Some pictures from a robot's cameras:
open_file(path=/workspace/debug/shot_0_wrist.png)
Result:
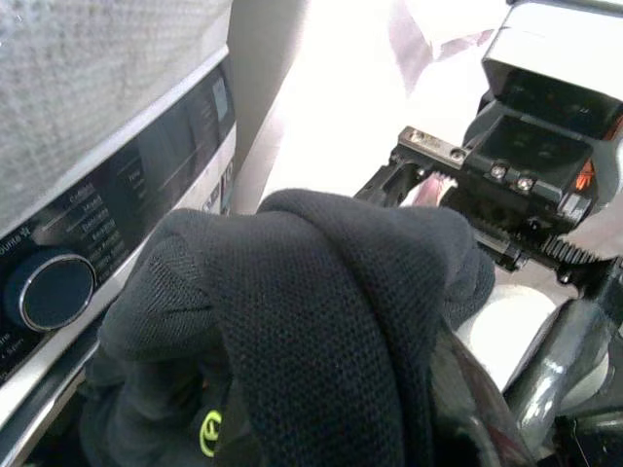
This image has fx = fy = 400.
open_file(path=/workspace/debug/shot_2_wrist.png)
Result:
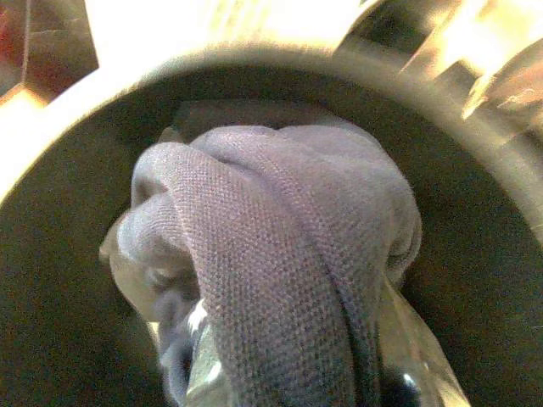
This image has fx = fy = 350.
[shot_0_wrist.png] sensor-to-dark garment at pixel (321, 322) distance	5.8 centimetres.
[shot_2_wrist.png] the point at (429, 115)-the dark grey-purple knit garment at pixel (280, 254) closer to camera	The dark grey-purple knit garment at pixel (280, 254).
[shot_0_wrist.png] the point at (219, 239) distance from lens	6.9 centimetres.
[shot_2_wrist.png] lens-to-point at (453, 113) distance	14.9 centimetres.
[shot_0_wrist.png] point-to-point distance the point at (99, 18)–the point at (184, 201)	21.6 centimetres.
